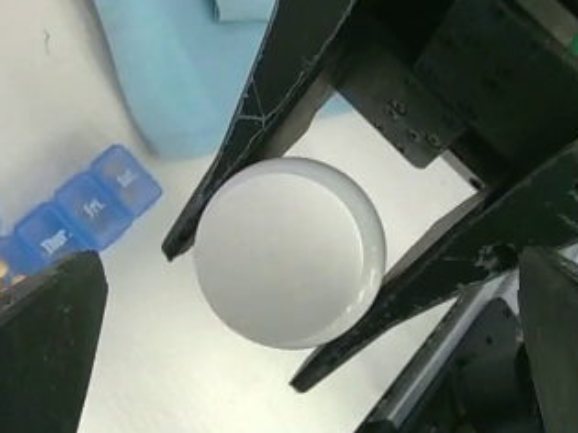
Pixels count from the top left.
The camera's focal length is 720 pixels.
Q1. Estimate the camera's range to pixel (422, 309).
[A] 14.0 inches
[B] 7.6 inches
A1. B

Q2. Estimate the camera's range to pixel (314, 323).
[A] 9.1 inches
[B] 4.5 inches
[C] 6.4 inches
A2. C

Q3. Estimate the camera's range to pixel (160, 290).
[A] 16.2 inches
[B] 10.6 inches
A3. A

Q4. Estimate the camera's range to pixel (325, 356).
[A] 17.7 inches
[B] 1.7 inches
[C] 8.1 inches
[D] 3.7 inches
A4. C

